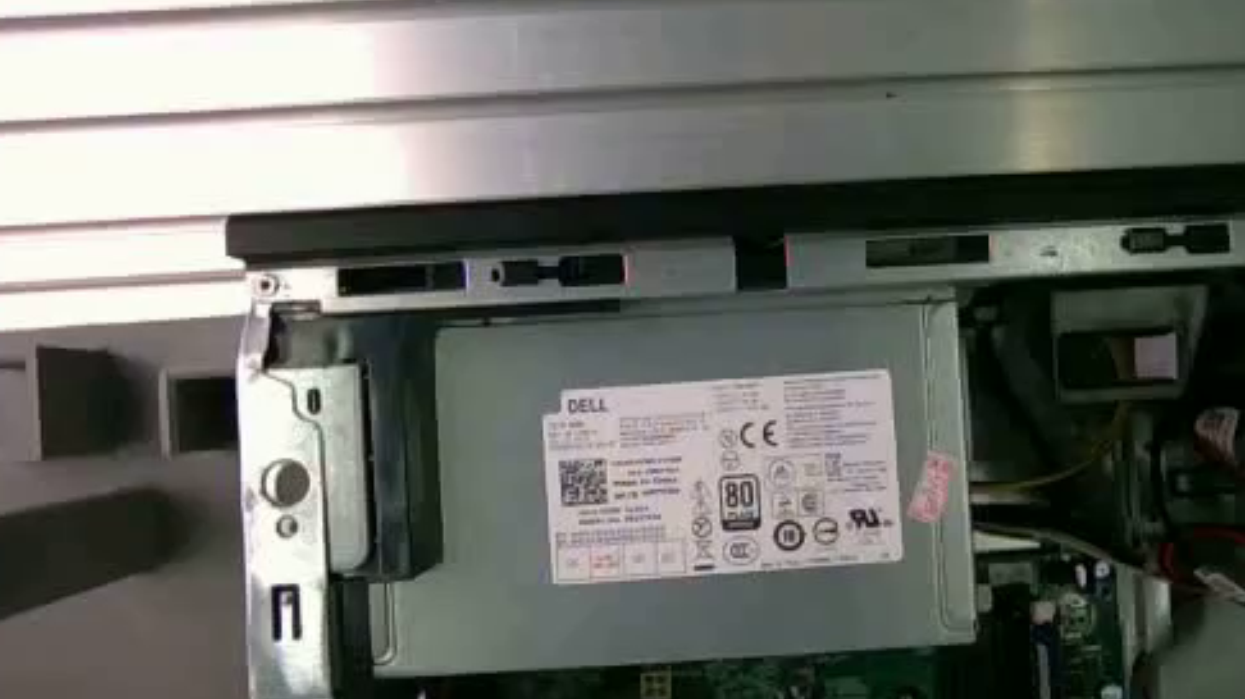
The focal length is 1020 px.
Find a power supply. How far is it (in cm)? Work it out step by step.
Position in the image: (675, 480)
Endpoints: (438, 496), (962, 464)
Size in pixels = √((962 − 438)² + (496 − 464)²) = 525 px
Actual size ≈ 11.6 cm
Distance from the camera = focal length × actual size ÷ size in pixels = 1020 × 11.6 ÷ 525 = 22.5 cm
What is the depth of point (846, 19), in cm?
38.9
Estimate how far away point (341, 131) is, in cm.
38.2
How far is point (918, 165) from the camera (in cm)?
38.8
